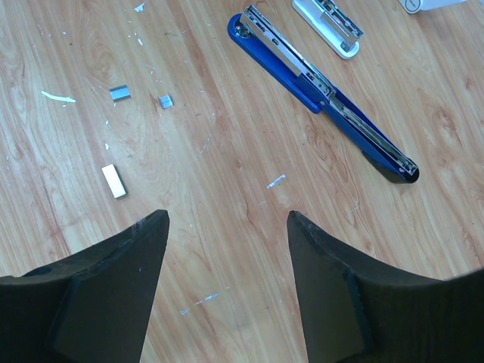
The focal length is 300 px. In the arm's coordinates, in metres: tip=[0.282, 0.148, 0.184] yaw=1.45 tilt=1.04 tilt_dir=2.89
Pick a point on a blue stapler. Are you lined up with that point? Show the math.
Blue stapler: pixel (251, 30)
Spot straight below the gripper: (197, 222)
Error right in the image ≈ 0.053 m
Error up in the image ≈ 0.220 m
Image right, in the arm's axes = (cos(yaw), sin(yaw)) = (cos(1.45), sin(1.45)) = (0.121, 0.993)
Image up, in the arm's axes = (-sin(yaw), cos(yaw)) = (-0.993, 0.121)
Move = error right × image right + error up × image up = 0.053 × (0.121, 0.993) + 0.220 × (-0.993, 0.121) = (-0.212, 0.079) m
New position = tip + move = (0.282, 0.148) + (-0.212, 0.079) = (0.070, 0.227) m
Distance to move = √((-0.212)² + 0.079²) = 0.226 m
Lined up (within 0.02 m)? 0.226 ≥ 0.02, so no
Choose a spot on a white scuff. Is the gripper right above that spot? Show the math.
White scuff: pixel (48, 94)
Spot straight below the gripper: (197, 222)
Error right in the image ≈ -0.160 m
Error up in the image ≈ 0.129 m
Image right, in the arm's axes = (cos(yaw), sin(yaw)) = (cos(1.45), sin(1.45)) = (0.121, 0.993)
Image up, in the arm's axes = (-sin(yaw), cos(yaw)) = (-0.993, 0.121)
Move = error right × image right + error up × image up = -0.160 × (0.121, 0.993) + 0.129 × (-0.993, 0.121) = (-0.147, -0.143) m
New position = tip + move = (0.282, 0.148) + (-0.147, -0.143) = (0.135, 0.005) m
Distance to move = √((-0.147)² + (-0.143)²) = 0.205 m
Lined up (within 0.02 m)? 0.205 ≥ 0.02, so no
